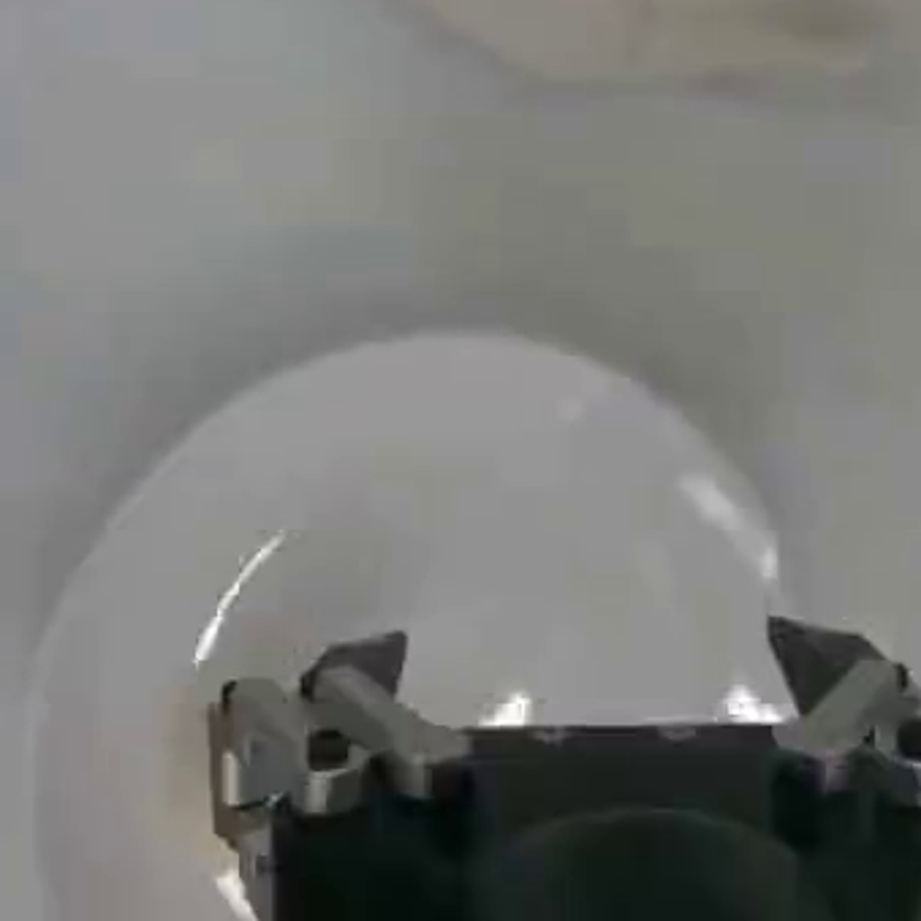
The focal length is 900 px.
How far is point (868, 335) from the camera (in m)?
0.437
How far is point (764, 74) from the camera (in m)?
0.420
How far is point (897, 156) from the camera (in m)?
0.445
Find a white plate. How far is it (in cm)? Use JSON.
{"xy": [449, 487], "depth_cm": 36.3}
